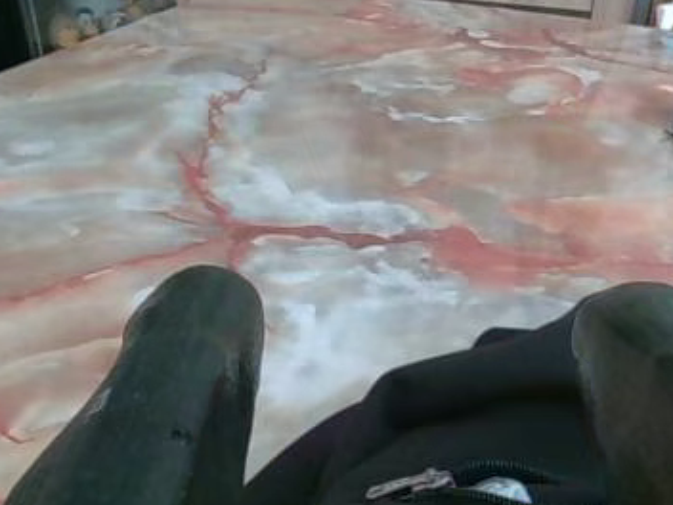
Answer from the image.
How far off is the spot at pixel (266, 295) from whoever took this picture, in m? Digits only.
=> 0.344
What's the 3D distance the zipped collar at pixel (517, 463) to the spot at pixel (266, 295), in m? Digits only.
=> 0.181
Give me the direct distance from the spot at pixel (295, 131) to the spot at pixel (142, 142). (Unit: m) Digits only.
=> 0.096
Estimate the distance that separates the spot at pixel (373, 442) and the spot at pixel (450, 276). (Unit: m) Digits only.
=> 0.165
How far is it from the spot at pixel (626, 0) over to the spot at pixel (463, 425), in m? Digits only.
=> 0.902
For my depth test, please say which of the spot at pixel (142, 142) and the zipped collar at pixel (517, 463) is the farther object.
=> spot at pixel (142, 142)
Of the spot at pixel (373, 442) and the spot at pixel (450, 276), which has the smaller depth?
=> spot at pixel (373, 442)
